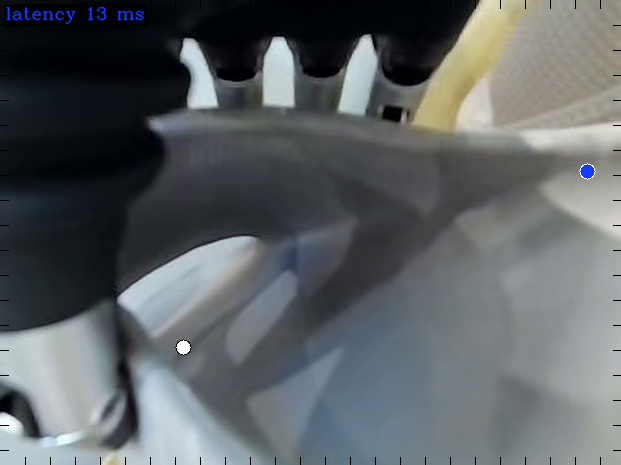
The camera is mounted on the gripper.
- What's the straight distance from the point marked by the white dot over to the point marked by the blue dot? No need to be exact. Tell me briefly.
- About 163 mm.
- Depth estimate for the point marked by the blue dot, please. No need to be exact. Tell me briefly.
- Looks like 169 mm.
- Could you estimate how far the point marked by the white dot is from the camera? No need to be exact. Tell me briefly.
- 152 mm.
